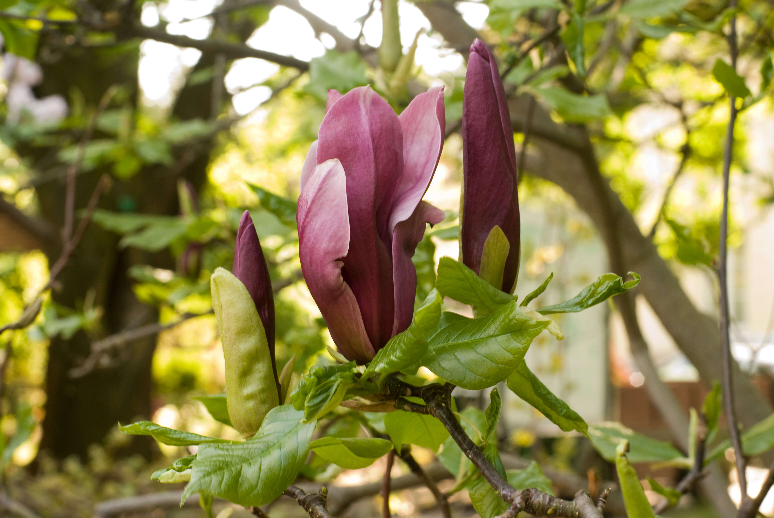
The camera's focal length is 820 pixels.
[INFO] the dark purple bud at <488, 162> longest dimension: 8.1 centimeters
[INFO] the pink petal at <366, 191> longest dimension: 8.1 centimeters
[INFO] the pale green bud sheath at <244, 353> longest dimension: 5.3 centimeters
[INFO] the magnolia flower at <367, 214> longest dimension: 8.2 centimeters
[INFO] the dark purple bud at <488, 162> grip opening: 1.6 centimeters
[INFO] grip width for the magnolia flower at <367, 214>: 4.4 centimeters
[INFO] the pale green bud sheath at <244, 353> grasp width: 1.5 centimeters
